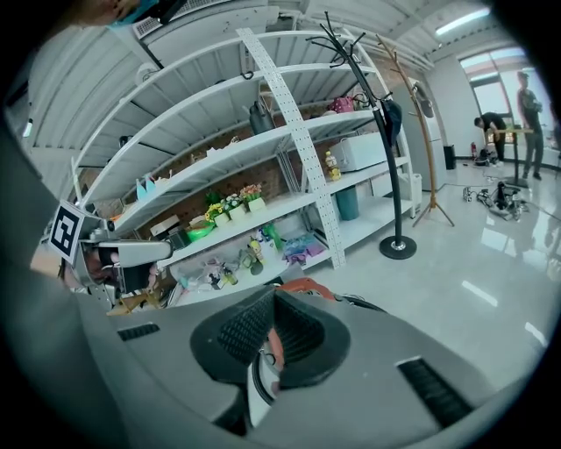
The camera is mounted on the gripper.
The distance between the lens and point (229, 277) is 0.925 m.
In this image, the depth of point (206, 233) is roughly 0.869 m.
Along the camera's viewing axis, point (263, 241) is 0.960 m out.
Taking depth into account, point (279, 195) and point (263, 241) are 0.632 m apart.
